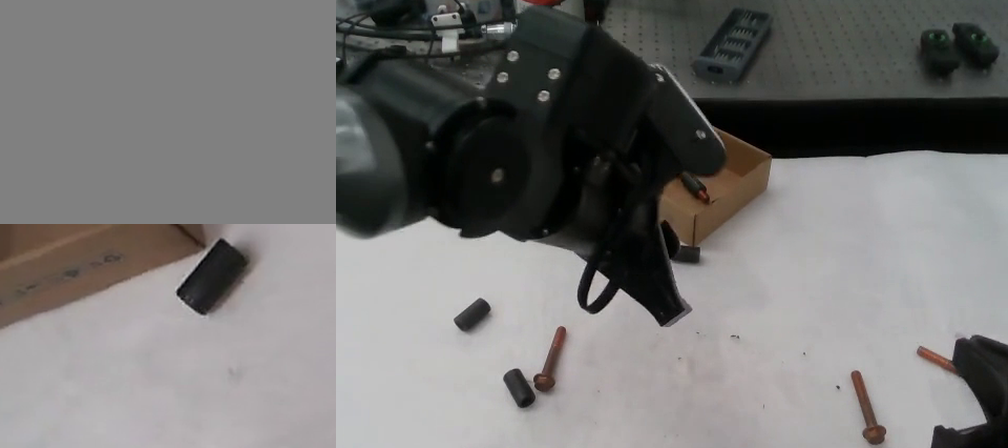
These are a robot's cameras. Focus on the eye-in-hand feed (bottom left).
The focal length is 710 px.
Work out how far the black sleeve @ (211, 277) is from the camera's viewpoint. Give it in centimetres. 31.2 centimetres
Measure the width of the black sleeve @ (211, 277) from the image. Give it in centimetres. 1.8 centimetres
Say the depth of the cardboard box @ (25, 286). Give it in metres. 0.328 metres
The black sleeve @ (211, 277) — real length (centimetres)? 3.3 centimetres
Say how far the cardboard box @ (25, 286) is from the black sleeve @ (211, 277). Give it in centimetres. 8.9 centimetres
